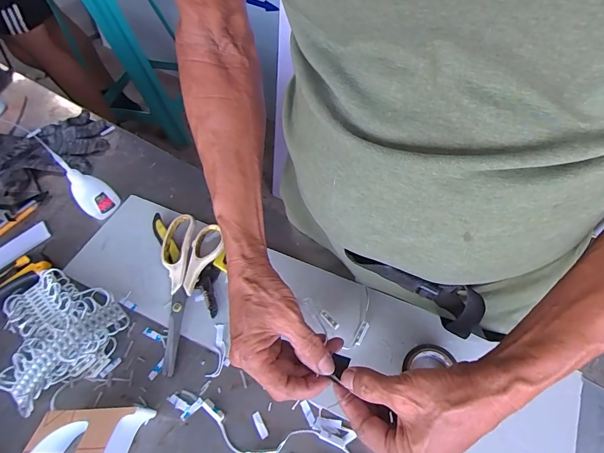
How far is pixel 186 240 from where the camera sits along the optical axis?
18.61 inches

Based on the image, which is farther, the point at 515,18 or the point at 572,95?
the point at 572,95

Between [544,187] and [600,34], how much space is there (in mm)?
89

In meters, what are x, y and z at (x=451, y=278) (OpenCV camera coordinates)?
(0.112, 0.039, 0.264)

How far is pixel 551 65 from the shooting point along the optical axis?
0.532 ft

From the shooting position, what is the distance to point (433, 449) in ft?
0.827

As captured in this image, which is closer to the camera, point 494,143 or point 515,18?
point 515,18

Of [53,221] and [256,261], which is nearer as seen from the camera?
[256,261]

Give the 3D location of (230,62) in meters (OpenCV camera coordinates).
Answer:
(-0.069, -0.162, 0.370)

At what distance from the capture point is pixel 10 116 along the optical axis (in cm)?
70.7

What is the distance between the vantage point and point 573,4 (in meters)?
0.137

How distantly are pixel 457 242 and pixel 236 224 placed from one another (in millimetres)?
198

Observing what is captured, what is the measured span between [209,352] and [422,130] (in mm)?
333

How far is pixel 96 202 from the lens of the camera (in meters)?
0.524

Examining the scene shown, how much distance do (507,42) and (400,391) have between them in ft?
0.763

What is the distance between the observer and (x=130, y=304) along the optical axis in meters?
0.464

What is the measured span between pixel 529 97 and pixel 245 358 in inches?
10.89

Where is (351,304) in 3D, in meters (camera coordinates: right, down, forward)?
(0.059, 0.091, 0.423)

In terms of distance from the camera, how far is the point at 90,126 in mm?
660

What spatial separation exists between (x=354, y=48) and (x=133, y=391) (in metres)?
0.405

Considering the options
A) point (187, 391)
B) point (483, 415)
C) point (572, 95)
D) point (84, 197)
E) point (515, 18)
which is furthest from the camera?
point (84, 197)

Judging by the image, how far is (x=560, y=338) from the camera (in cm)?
24.1

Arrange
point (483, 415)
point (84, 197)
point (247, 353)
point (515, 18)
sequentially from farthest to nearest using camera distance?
point (84, 197) → point (247, 353) → point (483, 415) → point (515, 18)
